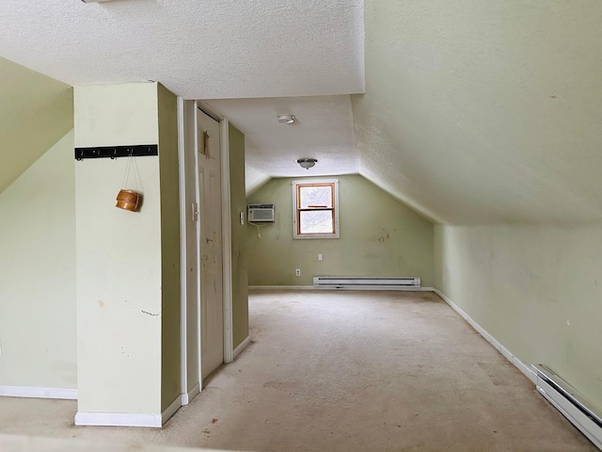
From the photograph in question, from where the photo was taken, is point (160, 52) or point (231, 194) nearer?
point (160, 52)

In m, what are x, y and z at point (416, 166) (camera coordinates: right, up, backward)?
(0.97, 0.50, -3.23)

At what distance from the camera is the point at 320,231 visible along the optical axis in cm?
707

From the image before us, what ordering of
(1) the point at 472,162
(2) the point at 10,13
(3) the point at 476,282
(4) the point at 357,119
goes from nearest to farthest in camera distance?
1. (2) the point at 10,13
2. (1) the point at 472,162
3. (4) the point at 357,119
4. (3) the point at 476,282

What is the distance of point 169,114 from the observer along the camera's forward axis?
2373 millimetres

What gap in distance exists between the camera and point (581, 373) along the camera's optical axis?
209 cm

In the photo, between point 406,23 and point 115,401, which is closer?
point 406,23

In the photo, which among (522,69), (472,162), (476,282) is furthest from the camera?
(476,282)

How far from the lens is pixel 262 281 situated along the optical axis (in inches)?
282

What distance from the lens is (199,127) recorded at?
9.00 ft

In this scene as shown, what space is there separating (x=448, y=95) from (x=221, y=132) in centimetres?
204

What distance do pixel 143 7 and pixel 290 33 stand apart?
0.59m

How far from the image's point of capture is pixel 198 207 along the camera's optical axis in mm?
2676

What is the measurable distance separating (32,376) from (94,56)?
7.15 feet

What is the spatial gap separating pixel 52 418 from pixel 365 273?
5.26 m

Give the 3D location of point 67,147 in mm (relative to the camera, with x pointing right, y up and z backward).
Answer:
(-1586, 533, -2605)

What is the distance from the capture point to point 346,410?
234 cm

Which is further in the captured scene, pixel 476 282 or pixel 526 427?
pixel 476 282

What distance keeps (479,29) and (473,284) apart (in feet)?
11.8

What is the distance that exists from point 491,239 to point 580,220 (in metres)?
1.63

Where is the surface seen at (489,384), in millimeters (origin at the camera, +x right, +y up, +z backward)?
(1310, -1101, -2668)

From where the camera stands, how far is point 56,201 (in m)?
2.62

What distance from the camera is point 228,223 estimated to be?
3.29m
